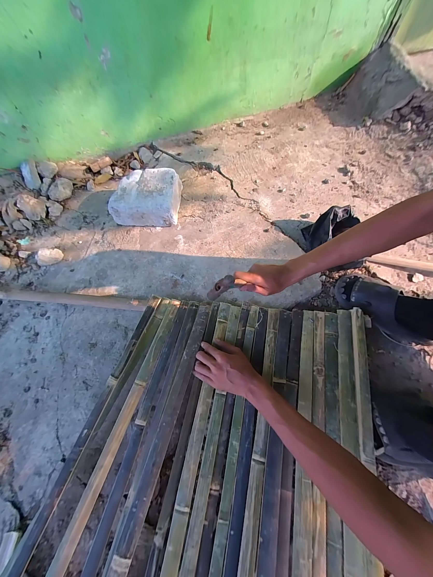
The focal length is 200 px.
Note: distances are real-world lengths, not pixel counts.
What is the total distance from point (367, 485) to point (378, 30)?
143.3 cm

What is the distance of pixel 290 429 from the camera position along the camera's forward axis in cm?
33.5

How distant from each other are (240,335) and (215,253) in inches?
11.37

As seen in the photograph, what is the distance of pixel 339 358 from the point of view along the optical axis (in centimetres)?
48.2

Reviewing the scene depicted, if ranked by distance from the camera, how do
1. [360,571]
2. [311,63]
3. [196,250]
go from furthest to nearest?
[311,63] → [196,250] → [360,571]

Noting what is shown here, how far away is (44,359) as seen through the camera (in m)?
0.589

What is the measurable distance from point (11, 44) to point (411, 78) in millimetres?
1393

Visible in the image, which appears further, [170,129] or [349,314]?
[170,129]

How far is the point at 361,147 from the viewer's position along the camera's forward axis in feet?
2.723

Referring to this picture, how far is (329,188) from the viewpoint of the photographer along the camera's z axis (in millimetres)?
766

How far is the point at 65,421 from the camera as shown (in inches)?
20.18

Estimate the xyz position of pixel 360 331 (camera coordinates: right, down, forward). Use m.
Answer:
(0.366, 0.108, 0.500)

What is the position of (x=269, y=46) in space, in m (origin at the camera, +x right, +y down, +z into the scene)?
(0.188, -0.858, 0.699)

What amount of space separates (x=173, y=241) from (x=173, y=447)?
597mm

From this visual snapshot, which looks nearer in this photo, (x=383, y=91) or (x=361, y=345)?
(x=361, y=345)

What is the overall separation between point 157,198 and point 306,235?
1.667ft

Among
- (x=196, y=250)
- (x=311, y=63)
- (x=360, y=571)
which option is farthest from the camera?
(x=311, y=63)

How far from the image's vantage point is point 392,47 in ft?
2.599

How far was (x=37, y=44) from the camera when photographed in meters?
0.596

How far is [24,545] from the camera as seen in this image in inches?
14.26

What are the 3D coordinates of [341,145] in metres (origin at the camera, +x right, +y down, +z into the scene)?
(0.532, -0.610, 0.840)

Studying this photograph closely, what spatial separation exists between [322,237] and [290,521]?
0.689 m
